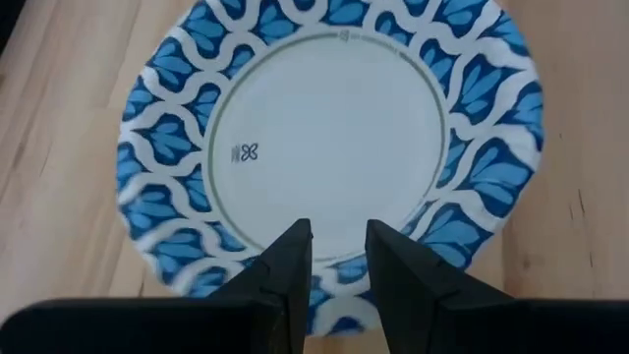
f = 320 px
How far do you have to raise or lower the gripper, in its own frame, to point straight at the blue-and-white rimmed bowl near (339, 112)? up 30 mm
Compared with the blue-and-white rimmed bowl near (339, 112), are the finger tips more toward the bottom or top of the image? bottom
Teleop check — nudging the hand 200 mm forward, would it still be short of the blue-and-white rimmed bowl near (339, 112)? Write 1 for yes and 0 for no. 0
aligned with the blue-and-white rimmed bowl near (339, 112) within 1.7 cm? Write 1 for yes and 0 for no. 0
